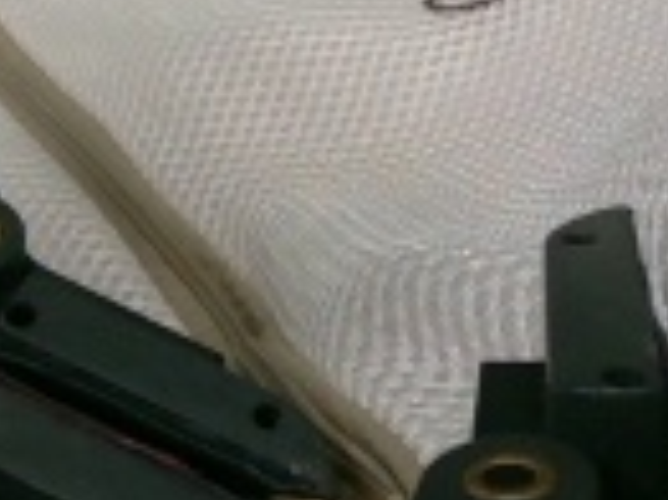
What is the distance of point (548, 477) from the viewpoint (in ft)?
0.23

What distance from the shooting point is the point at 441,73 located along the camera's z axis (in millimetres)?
220

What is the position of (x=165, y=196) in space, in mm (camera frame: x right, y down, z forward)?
(-31, -10, 225)

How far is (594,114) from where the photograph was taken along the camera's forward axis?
203 mm

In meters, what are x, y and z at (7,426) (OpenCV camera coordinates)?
(-0.034, 0.019, 0.128)

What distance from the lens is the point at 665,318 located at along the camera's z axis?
3.62 inches

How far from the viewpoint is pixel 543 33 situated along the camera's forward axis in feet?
0.70

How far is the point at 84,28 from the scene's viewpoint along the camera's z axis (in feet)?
0.89

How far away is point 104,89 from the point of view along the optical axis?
0.25 meters

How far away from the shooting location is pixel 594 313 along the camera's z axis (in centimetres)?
8.6

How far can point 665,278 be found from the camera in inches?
3.71

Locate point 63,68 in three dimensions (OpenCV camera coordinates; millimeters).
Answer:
(-58, -40, 264)
